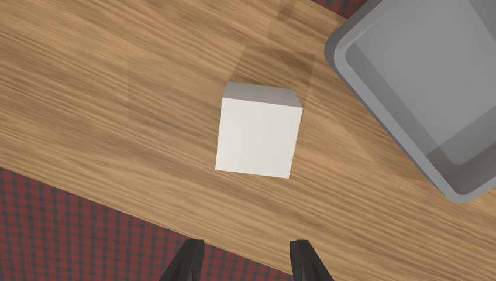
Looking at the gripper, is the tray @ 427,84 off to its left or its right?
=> Right
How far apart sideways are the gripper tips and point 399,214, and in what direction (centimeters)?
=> Right: 14.0 cm
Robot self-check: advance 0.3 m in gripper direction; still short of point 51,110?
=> No
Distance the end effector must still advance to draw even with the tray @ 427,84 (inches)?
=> 5.6 in
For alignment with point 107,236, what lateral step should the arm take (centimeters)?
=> Left: 13.7 cm
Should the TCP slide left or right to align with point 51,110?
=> Left
